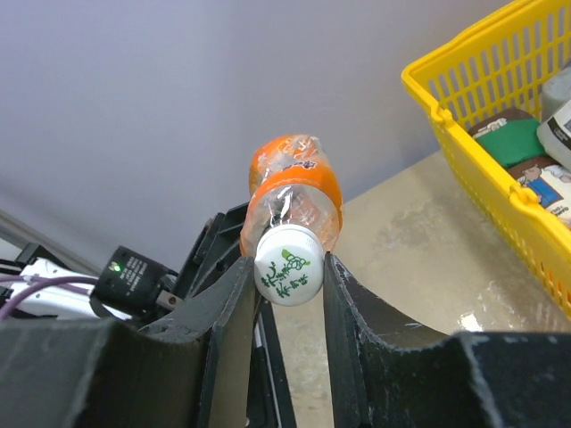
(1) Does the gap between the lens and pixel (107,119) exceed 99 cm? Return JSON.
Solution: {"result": false}
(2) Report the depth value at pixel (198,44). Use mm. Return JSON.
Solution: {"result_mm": 537}
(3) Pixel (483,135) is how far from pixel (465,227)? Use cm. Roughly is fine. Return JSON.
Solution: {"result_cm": 15}
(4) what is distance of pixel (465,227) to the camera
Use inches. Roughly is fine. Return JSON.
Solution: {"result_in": 23}
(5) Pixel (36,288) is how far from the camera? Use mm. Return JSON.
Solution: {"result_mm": 413}
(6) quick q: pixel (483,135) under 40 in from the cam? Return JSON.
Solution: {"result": true}
